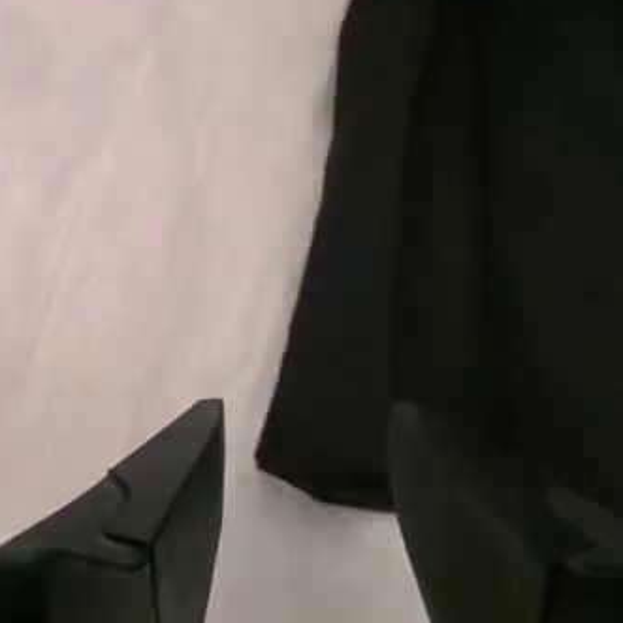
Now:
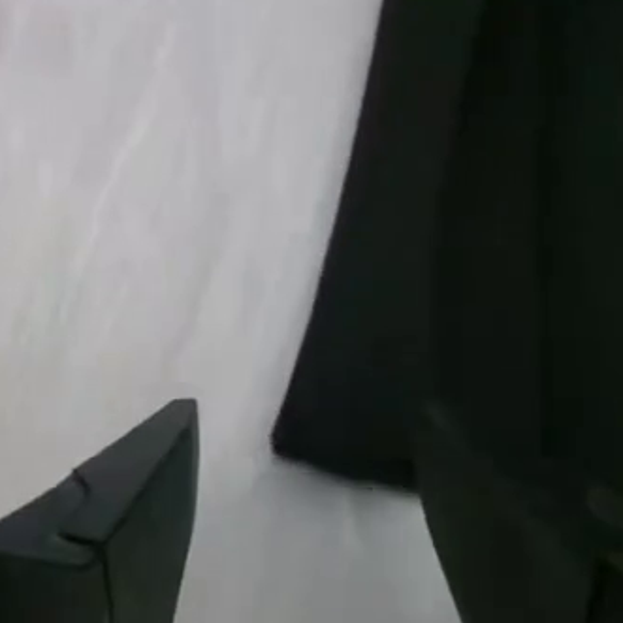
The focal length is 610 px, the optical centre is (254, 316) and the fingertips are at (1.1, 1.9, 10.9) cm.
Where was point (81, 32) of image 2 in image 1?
[58, 57]
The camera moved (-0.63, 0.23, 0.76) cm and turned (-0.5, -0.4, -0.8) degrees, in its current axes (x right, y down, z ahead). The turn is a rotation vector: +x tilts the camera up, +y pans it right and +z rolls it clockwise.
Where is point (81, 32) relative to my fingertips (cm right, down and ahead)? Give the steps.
Match in image 1: (58, 57)
Lens distortion: small
Without the rotation = (58, 57) rotated by (0.5, 0.4, 0.8) degrees = (66, 49)
Disparity in y = 49 - 32 = 17 px
Pixels from centre = 49 - 316 = -267 px
Depth = (focal length · move down - pixels from centre · move ahead) / disparity = (610 · 0.23 - (-267) · 0.76) / 17 = (140.3 - (-202.92)) / 17 = 343.22 / 17 = 20.2 cm
Right of the camera = (x - centre x) · depth / focal length = (81 - 254) · 20.2 / 610 = -5.7 cm
Down from the camera = (y - centre y) · depth / focal length = (32 - 316) · 20.2 / 610 = -9.4 cm
From the fingertips = (right, down, depth) - fingertips = (-5.7, -9.4, 20.2) - (1.1, 1.9, 10.9) = (-6.8, -11.3, 9.3) cm
Between the fingers? no
